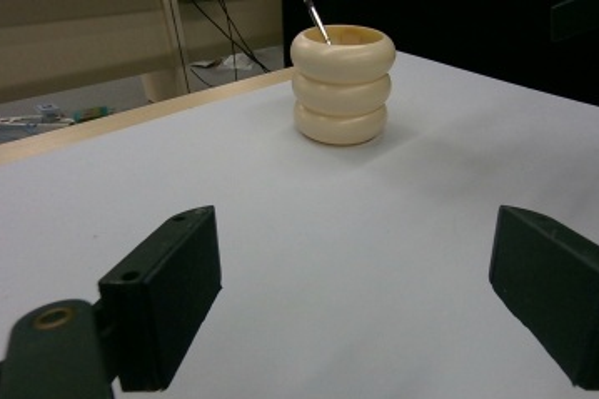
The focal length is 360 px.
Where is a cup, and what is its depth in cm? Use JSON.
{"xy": [341, 77], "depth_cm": 32.7}
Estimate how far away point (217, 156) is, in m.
0.354
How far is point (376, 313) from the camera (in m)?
0.220
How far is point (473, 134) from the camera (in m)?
0.406
